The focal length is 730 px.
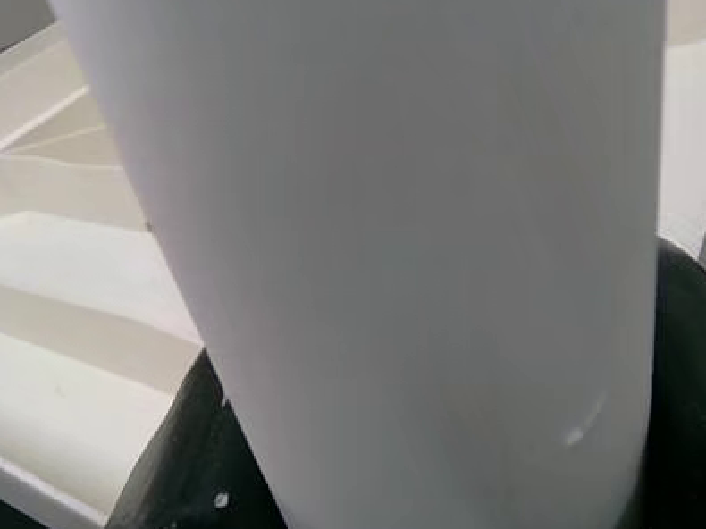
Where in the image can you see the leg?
(403, 172)

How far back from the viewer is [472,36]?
5.0 centimetres

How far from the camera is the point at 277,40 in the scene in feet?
0.160

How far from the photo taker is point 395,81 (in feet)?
0.165

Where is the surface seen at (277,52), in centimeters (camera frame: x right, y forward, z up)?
(-0.5, 4.9, 1.5)

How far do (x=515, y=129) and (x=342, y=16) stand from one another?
0.051 ft

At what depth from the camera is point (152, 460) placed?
0.066 m

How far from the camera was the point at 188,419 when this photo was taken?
6.7 centimetres

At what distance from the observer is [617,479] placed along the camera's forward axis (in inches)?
2.38

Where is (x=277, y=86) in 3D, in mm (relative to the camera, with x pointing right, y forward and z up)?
(-5, 51, 13)

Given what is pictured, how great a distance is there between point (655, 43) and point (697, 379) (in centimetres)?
2.8

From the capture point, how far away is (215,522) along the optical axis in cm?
5.8

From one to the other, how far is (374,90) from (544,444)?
0.029 meters

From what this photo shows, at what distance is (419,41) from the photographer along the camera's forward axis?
0.049m
